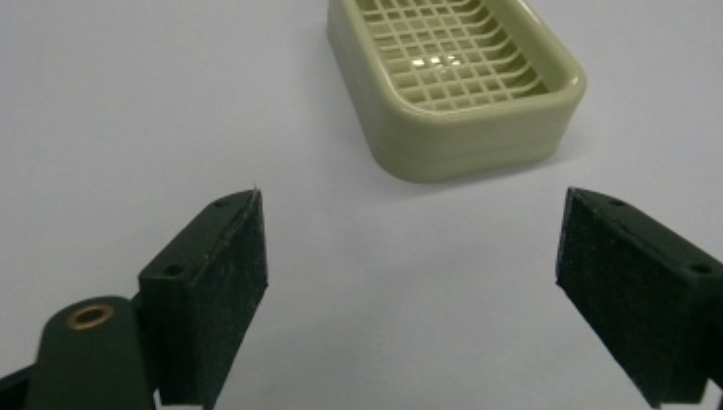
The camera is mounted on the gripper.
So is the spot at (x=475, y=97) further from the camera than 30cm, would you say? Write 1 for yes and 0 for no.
0
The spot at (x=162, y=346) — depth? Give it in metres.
Roughly 0.069m
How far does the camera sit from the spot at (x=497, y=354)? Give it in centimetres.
Roughly 13.8cm
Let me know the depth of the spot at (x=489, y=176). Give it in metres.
Roughly 0.179m
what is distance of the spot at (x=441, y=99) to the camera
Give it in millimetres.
Roughly 180mm
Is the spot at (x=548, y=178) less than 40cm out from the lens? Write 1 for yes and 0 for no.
1
